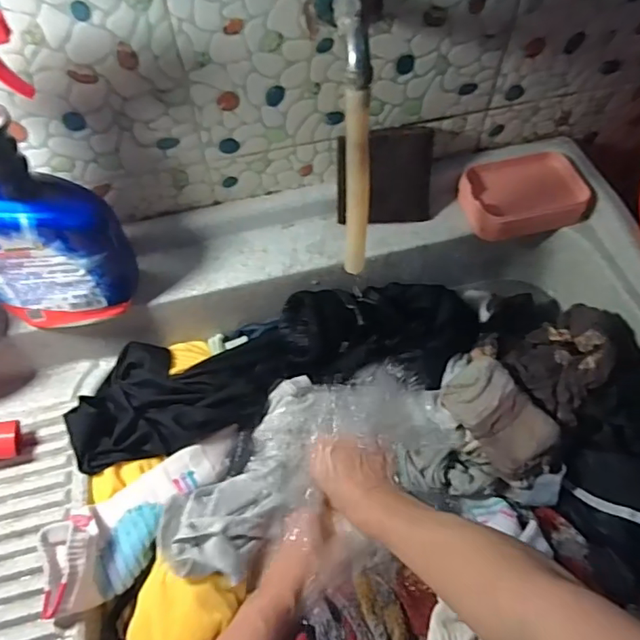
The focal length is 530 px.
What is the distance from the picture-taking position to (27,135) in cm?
45.6

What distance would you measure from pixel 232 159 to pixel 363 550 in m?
0.402

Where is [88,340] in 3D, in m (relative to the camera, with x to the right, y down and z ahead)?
(-0.247, 0.022, 0.567)

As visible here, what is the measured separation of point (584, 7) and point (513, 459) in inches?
16.58

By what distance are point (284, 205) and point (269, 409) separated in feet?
0.720

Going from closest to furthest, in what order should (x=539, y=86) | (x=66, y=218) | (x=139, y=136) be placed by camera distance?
(x=66, y=218)
(x=139, y=136)
(x=539, y=86)

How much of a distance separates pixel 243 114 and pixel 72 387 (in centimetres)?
33.9

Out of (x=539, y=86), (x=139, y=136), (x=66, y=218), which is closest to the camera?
(x=66, y=218)

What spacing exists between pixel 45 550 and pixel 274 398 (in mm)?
243

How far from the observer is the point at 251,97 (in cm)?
47.9

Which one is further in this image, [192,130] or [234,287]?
[234,287]

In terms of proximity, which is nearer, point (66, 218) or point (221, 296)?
point (66, 218)

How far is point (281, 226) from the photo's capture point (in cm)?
59.4

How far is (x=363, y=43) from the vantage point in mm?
380

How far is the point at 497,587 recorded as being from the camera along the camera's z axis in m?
0.346

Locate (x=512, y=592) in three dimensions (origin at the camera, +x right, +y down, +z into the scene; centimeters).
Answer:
(12.1, 17.1, 33.4)

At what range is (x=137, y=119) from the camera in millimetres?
471

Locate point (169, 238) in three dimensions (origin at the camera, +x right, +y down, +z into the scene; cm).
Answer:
(-16.3, -8.8, 57.7)

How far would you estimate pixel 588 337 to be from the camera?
50.5 cm

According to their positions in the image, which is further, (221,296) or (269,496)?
(221,296)

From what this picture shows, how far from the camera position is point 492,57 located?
0.511 m

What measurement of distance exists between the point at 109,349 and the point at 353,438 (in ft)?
0.929

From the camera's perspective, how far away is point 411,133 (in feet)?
1.752
